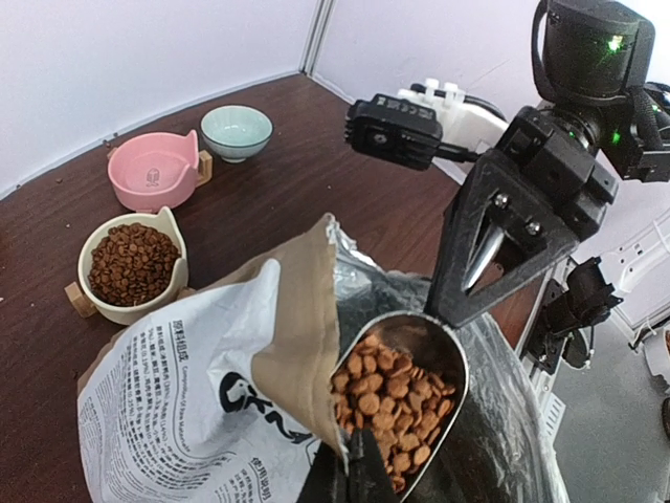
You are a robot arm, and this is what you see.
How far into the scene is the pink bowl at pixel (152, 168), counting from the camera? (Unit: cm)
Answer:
44.1cm.
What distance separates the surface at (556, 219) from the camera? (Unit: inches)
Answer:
5.9in.
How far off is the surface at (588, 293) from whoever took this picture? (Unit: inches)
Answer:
16.5in.
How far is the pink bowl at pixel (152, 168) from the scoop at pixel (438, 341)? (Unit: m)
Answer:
0.461m.
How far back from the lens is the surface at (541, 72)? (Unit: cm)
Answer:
17.1cm.
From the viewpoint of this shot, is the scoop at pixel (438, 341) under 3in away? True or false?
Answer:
False.
